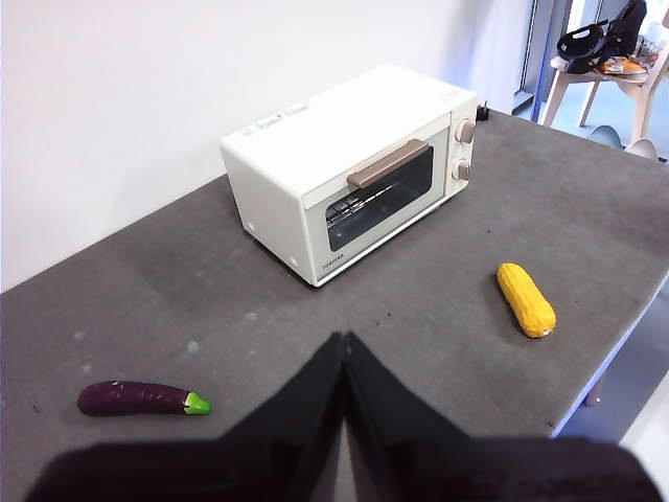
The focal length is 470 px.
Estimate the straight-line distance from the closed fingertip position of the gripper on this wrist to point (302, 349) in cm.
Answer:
55.7

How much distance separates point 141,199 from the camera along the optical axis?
0.914 meters

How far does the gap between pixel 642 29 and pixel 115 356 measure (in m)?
2.135

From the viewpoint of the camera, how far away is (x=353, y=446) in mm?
108

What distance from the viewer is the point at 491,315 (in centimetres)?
67.8

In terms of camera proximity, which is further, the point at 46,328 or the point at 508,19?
the point at 508,19

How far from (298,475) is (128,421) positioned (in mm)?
630

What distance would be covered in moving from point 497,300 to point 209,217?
54.4cm

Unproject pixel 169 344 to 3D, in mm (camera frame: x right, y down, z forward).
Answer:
(-252, 136, 696)

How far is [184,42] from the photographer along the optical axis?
825 mm

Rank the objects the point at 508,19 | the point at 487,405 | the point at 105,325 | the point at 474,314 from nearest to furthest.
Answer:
the point at 487,405
the point at 474,314
the point at 105,325
the point at 508,19

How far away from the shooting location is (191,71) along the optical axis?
861 mm

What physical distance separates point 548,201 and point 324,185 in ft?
1.502

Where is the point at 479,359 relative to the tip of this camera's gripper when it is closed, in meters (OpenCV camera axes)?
(0.180, 0.113, 0.506)

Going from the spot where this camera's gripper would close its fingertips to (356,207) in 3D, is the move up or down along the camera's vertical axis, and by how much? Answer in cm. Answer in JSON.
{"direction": "up", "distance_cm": 9.3}

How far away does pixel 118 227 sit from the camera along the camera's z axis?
907 millimetres

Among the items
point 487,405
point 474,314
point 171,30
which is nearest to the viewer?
point 487,405

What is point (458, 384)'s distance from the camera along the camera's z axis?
0.607 meters

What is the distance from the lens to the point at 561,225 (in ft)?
2.630

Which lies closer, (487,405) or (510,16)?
(487,405)

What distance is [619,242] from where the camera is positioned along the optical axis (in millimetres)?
761

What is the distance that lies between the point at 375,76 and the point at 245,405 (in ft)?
1.811

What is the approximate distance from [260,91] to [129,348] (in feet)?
1.887

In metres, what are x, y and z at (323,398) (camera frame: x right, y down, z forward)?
(-0.004, 0.028, 0.091)

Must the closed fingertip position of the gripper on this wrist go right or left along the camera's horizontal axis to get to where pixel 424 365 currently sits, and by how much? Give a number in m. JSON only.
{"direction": "right", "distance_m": 0.109}

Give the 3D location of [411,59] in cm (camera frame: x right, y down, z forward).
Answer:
(18.7, -52.1, 128.8)

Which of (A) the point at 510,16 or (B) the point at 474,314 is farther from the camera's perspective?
(A) the point at 510,16
